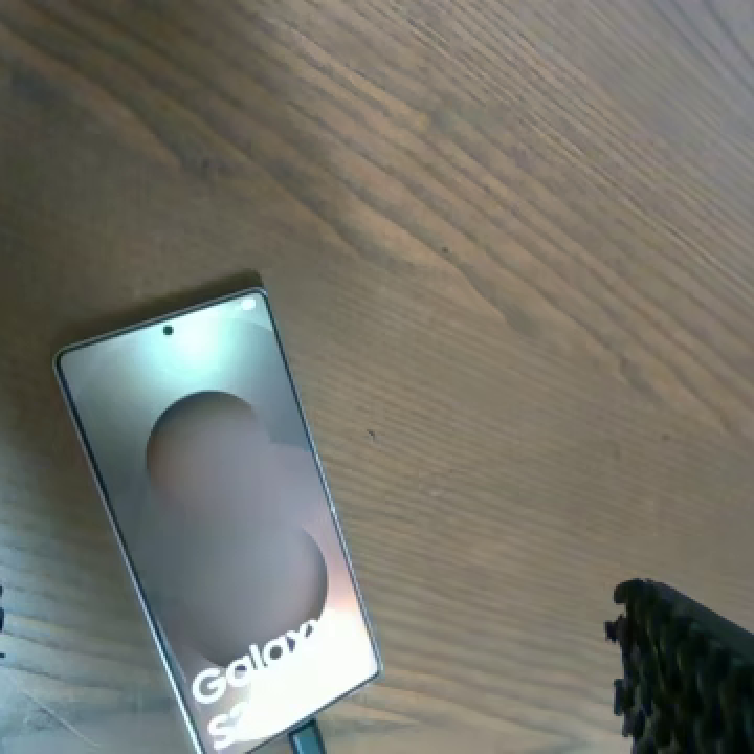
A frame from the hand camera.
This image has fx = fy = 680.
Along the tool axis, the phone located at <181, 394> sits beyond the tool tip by 13.7 cm.
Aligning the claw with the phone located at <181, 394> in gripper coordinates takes 4.8 cm left and 3.6 cm down.
